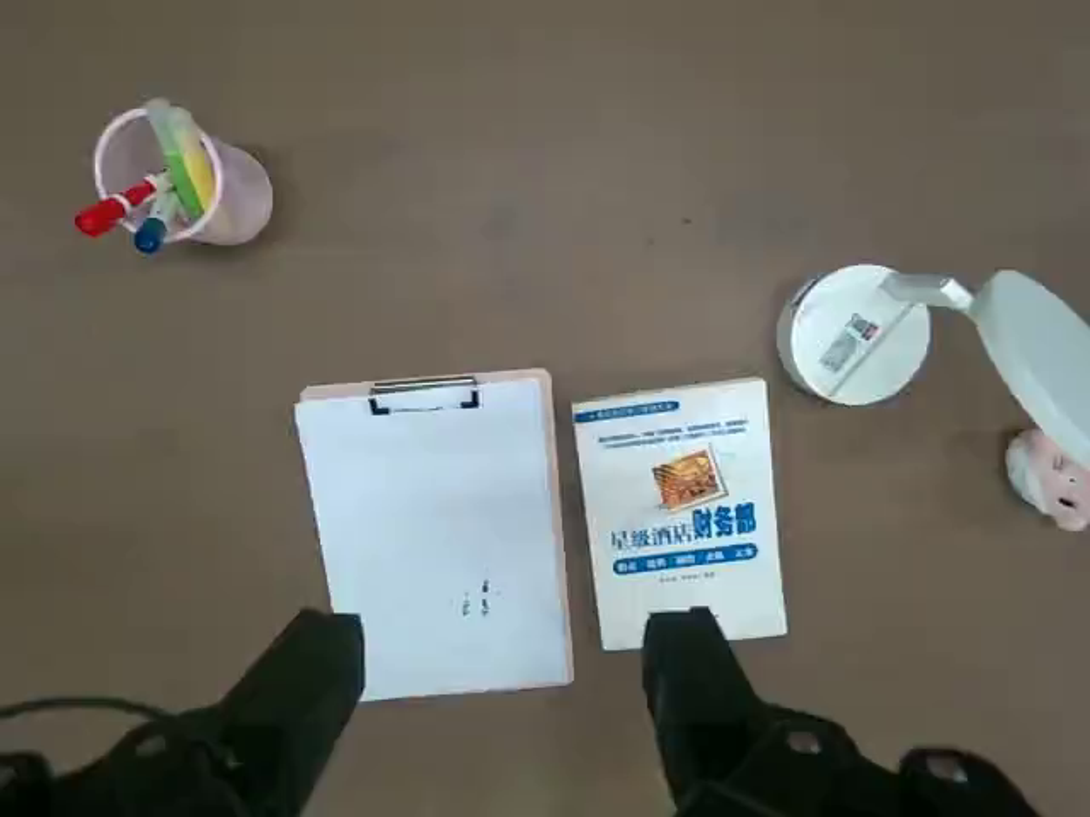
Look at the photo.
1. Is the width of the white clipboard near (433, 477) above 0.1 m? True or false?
true
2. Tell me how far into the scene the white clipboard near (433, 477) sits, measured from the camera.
around 59.5 cm
